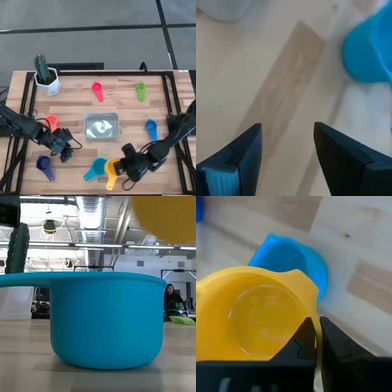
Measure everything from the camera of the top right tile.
Input: What advance is still needed to bring the fingertips level with the teal cup at [387, 49]? Give it in centimeters. Tell me briefly.
Output: The teal cup at [387, 49] is 14.7 cm ahead.
Input: The teal cup at [387, 49]: left or right of the hand? Tell me briefly.
Output: Right.
